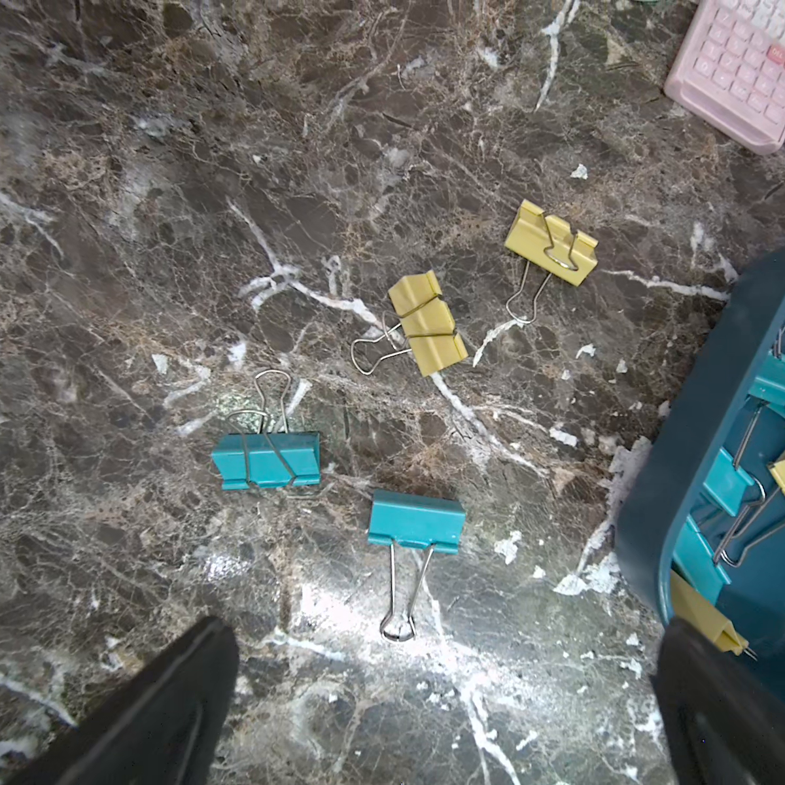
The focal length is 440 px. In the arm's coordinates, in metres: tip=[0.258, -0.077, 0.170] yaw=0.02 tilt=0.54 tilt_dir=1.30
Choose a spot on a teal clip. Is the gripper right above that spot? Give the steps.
Teal clip: at (415, 521)
Where the gripper would land: (397, 505)
Error right in the image ≈ 0.010 m
Error up in the image ≈ -0.009 m
Image right, in the arm's axes = (cos(yaw), sin(yaw)) = (cos(0.02), sin(0.02)) = (1.000, 0.020)
Image up, in the arm's axes = (-sin(yaw), cos(yaw)) = (-0.020, 1.000)
Move = error right × image right + error up × image up = 0.010 × (1.000, 0.020) + (-0.009) × (-0.020, 1.000) = (0.010, -0.009) m
Goal = tip + move = (0.258, -0.077) + (0.010, -0.009) = (0.268, -0.086) m
Distance to move = √(0.010² + (-0.009)²) = 0.013 m
Lined up (within 0.02 m)? 0.013 < 0.02, so yes
